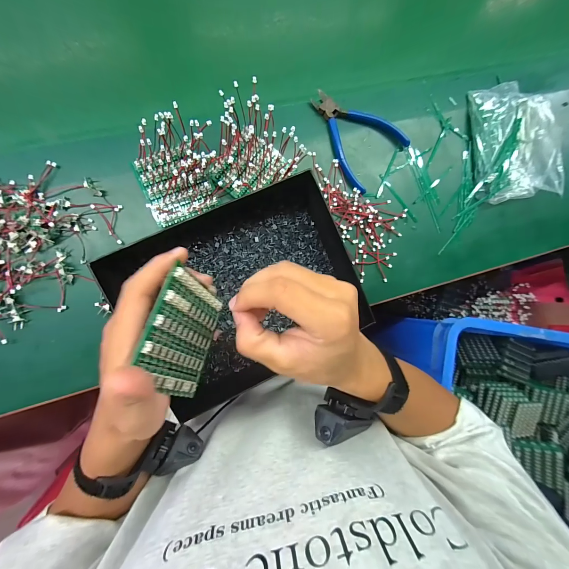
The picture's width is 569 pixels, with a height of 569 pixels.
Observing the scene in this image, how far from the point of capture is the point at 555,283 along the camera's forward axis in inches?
36.76

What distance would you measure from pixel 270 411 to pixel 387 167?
36.8 centimetres

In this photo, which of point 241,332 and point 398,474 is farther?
point 398,474

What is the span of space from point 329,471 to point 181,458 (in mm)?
135

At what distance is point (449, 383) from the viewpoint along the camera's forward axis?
451 millimetres

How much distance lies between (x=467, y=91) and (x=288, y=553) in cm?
59.5

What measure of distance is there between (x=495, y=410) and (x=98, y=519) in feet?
2.325

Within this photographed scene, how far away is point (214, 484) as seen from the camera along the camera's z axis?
22.1cm

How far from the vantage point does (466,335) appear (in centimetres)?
66.8

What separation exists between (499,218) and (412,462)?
37.3 centimetres

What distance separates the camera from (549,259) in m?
0.926

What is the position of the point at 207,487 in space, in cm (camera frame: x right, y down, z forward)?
(-6.2, 16.4, 21.9)

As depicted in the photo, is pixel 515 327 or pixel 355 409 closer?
pixel 355 409

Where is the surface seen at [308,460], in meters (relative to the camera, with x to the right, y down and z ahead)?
(0.021, 0.153, 0.235)

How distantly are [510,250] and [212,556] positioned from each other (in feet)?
1.729

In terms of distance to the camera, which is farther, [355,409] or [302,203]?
[302,203]

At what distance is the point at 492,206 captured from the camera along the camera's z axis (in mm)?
410

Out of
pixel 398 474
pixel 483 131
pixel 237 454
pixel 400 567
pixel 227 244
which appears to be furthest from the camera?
pixel 483 131

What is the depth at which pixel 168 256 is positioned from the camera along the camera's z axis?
0.191 m

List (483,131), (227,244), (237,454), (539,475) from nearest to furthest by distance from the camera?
1. (237,454)
2. (227,244)
3. (483,131)
4. (539,475)

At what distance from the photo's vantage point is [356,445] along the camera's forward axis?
0.863ft

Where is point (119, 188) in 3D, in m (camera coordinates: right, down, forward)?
(-0.205, -0.119, 0.338)

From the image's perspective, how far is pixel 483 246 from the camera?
0.416 metres
